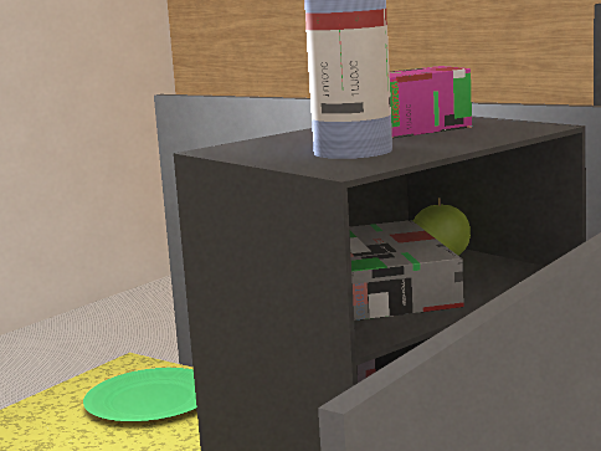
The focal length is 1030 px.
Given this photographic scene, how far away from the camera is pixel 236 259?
114.8 centimetres

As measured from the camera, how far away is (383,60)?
1097 millimetres

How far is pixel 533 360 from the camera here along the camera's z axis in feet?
2.90

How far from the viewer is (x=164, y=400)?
1.89m

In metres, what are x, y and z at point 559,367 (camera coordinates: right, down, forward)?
(0.236, 0.129, 0.933)

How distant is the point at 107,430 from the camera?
1790mm

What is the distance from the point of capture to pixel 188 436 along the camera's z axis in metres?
1.74

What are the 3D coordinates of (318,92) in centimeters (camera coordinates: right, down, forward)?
(1.9, -14.3, 110.4)

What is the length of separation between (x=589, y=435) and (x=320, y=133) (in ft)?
1.37

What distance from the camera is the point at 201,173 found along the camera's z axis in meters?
1.17

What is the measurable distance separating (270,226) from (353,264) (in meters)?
0.12

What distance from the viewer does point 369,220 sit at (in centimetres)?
142.6

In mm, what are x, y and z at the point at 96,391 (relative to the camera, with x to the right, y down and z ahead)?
(-381, 310, 1926)

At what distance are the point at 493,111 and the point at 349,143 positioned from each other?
659 mm

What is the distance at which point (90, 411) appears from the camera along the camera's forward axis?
1833 mm
